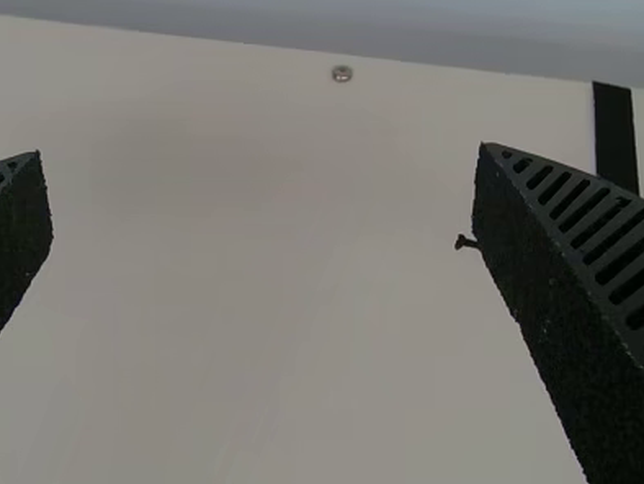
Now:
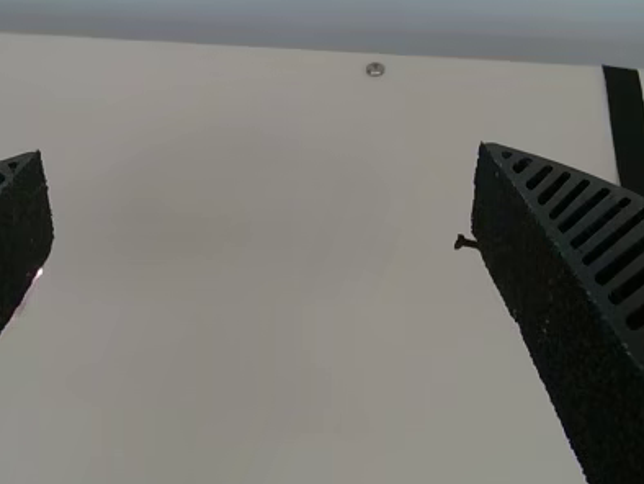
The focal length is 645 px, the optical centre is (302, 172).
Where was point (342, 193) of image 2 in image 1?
[298, 219]
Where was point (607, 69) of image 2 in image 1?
[597, 86]
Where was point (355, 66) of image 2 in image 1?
[322, 69]
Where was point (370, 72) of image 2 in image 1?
[336, 77]
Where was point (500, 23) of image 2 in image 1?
[485, 25]
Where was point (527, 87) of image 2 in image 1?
[507, 102]
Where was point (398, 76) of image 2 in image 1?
[368, 82]
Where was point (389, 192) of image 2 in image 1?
[349, 220]
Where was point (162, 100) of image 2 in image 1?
[111, 100]
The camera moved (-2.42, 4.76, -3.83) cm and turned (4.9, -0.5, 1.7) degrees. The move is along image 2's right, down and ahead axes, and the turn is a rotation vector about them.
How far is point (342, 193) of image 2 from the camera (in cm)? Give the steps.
Same point in image 1: (298, 219)
Lens distortion: small
Without the rotation = (298, 219) rotated by (-4.9, 0.5, -1.7) degrees = (306, 275)
Disparity in y = 275 - 193 = 82 px
Pixels from centre = 275 - 172 = 103 px
Depth = (focal length * move down - pixels from centre * move ahead) / disparity = (645 * 4.76 - 103 * (-3.83)) / 82 = (3070.2 - (-394.49)) / 82 = 3464.69 / 82 = 42.3 cm
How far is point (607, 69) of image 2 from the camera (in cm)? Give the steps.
Same point in image 1: (597, 86)
Lens distortion: small
Without the rotation = (597, 86) rotated by (-4.9, 0.5, -1.7) degrees = (600, 133)
Disparity in y = 133 - 69 = 64 px
Pixels from centre = 133 - 172 = -39 px
Depth = (focal length * move down - pixels from centre * move ahead) / disparity = (645 * 4.76 - (-39) * (-3.83)) / 64 = (3070.2 - 149.37) / 64 = 2920.83 / 64 = 45.6 cm
